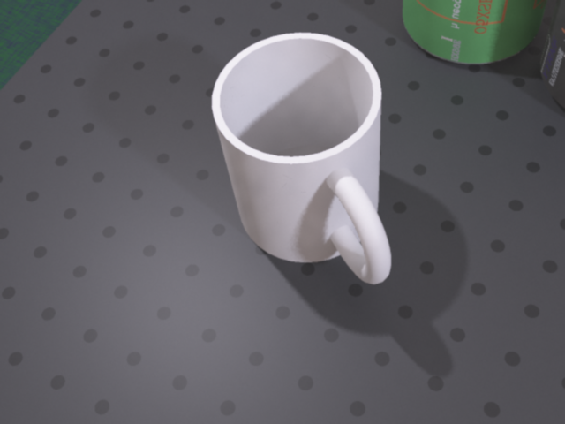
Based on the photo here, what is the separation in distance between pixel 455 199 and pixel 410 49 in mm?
98

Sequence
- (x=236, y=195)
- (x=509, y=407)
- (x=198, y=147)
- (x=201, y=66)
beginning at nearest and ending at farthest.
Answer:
(x=509, y=407) → (x=236, y=195) → (x=198, y=147) → (x=201, y=66)

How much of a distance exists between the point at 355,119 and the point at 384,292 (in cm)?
7.9

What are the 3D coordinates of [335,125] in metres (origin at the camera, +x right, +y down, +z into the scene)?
(0.025, -0.041, 0.358)

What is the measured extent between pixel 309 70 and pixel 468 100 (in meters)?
0.101

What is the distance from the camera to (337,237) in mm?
327

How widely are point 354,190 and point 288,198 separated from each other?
0.103 ft

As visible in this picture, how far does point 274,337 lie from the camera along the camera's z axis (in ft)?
1.082

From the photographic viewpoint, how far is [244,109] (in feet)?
1.097

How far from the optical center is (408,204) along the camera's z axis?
1.179ft

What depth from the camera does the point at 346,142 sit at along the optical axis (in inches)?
11.22

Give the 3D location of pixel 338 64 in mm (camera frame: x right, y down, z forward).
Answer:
(24, -62, 321)

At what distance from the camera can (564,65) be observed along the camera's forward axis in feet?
1.173

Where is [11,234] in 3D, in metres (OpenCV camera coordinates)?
(-0.132, 0.011, 0.371)

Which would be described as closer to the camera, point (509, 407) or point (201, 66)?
point (509, 407)

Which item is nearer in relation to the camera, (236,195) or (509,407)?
(509,407)

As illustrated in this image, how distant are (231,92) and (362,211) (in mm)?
80

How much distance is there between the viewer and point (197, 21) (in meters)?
0.437

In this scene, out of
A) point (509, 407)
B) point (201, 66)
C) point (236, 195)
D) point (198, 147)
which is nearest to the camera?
point (509, 407)

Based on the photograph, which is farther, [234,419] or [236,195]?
[236,195]

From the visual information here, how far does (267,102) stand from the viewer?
344 millimetres

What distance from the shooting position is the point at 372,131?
293 mm

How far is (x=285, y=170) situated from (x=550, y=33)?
0.549 feet
